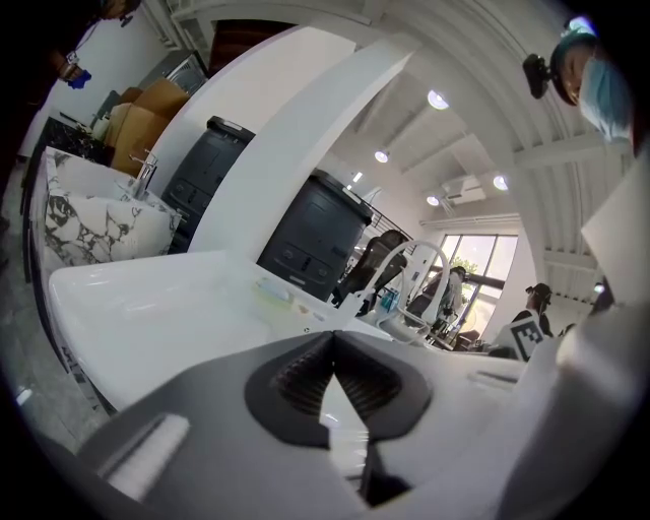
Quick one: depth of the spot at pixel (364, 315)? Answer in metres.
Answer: 1.351 metres
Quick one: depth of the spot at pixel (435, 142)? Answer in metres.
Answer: 3.721 metres
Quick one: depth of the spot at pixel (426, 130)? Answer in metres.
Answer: 3.539 metres
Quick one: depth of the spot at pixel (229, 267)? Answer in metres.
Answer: 0.394 metres
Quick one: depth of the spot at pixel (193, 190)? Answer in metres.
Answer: 0.664 metres
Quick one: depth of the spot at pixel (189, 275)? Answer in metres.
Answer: 0.246 metres
